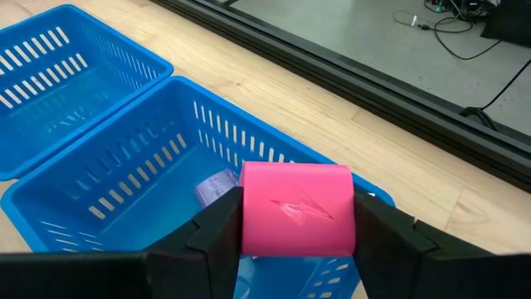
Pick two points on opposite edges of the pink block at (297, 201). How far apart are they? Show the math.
Physical size ≈ 3.3 cm
Edges: (297, 163), (297, 256)
Size in the image = 256 − 163 = 93 px
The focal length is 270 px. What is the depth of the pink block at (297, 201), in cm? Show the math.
Distance from the camera = focal length × physical size ÷ size in the image = 270 × 3.3 ÷ 93 = 9.6 cm
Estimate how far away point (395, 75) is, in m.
1.506
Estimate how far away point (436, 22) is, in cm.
181.8
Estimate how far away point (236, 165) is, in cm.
18.7
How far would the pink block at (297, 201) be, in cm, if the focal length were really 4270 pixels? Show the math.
Distance from the camera = focal length × physical size ÷ size in the image = 4270 × 3.3 ÷ 93 = 151.5 cm
